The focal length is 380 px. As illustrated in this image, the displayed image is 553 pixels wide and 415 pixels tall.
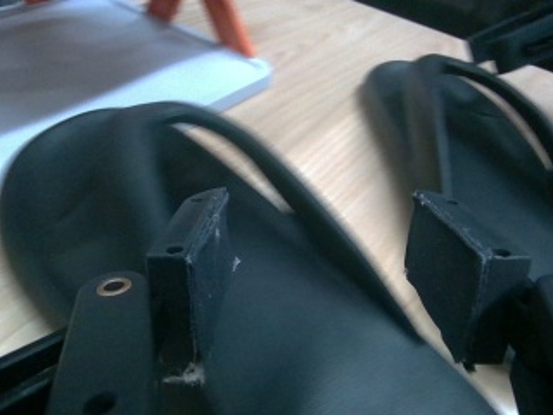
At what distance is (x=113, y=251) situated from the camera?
16.6 cm

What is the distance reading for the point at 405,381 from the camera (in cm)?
13.5

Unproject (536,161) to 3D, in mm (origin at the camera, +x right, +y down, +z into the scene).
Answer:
(189, -33, 265)

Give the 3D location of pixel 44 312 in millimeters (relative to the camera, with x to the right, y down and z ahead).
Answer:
(-101, 46, 165)

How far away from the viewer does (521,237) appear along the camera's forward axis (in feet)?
0.729

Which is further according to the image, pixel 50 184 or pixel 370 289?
pixel 50 184

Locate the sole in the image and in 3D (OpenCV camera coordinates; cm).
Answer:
(282, 329), at (0.2, 4.7, 14.5)

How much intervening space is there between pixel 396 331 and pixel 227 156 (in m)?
0.153

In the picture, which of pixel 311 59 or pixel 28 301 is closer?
pixel 28 301

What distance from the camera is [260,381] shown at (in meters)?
0.132

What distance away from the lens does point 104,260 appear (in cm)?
16.6

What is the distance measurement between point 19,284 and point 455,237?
186 mm

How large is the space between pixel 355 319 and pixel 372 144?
172mm

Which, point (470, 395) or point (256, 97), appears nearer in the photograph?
point (470, 395)

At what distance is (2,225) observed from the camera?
183 mm

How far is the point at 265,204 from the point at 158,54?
0.738 ft

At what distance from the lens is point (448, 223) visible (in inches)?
3.29

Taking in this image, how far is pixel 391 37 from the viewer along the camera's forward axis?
0.453 metres
